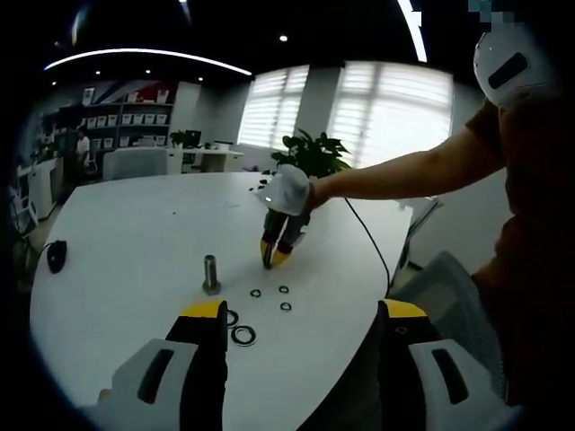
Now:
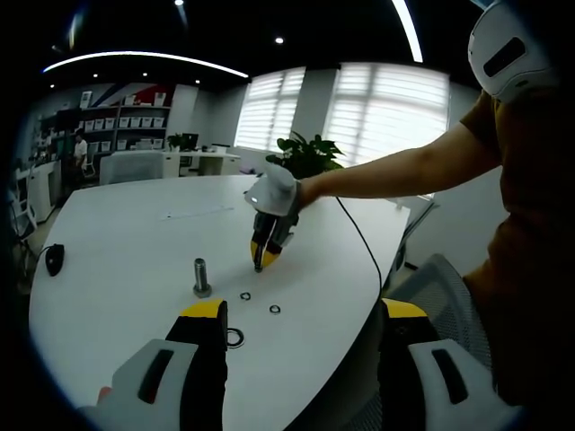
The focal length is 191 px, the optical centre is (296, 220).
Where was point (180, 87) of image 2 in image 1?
[182, 84]
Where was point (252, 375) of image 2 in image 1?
[265, 374]
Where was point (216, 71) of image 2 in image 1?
[219, 68]
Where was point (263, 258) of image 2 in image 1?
[273, 256]
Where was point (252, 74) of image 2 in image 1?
[256, 71]
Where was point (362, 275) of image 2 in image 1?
[371, 273]
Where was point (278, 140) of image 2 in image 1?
[284, 138]
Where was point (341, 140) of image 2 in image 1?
[346, 138]
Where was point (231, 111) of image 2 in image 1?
[234, 109]
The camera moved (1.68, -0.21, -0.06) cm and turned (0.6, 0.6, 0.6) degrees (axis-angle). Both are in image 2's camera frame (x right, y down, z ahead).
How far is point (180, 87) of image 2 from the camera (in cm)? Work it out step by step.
Same point in image 1: (182, 84)
Lens distortion: too large to triangulate
Depth by eye ~ 333.4 cm
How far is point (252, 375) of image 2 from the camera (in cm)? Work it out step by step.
Same point in image 1: (265, 374)
Lens distortion: too large to triangulate
Depth by eye ~ 17.5 cm
